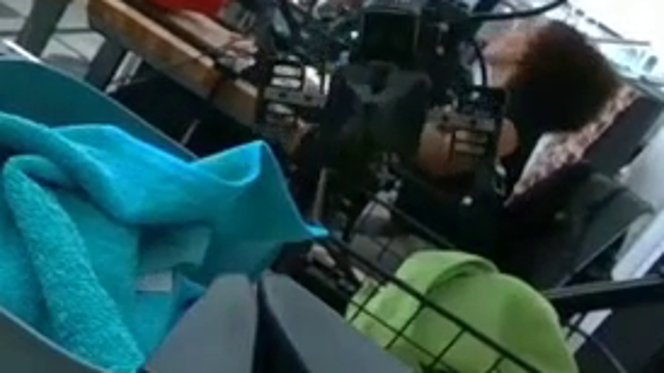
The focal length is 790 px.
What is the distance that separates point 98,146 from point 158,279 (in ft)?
0.25

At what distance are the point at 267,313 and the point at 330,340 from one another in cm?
1.0

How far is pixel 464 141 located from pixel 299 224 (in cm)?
24.0

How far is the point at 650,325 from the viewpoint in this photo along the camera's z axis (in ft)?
2.70

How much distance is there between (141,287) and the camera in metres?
0.38

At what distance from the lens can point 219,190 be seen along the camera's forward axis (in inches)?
14.09

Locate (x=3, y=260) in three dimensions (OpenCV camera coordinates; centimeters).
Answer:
(-12.9, 2.9, 29.2)

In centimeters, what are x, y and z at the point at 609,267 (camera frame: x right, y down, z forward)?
(72.6, 21.7, 226.8)

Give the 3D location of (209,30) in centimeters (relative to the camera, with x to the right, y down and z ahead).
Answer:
(-33.4, -42.3, 209.6)

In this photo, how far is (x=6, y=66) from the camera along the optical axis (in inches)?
16.35

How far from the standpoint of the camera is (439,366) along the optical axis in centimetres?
54.5

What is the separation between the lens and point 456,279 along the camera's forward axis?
22.18 inches

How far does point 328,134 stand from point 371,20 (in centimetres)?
9.7

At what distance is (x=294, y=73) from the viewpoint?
2.076 ft

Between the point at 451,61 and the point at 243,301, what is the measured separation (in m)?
0.60

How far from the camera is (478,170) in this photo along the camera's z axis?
0.63 metres

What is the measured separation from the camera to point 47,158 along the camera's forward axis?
1.132 ft
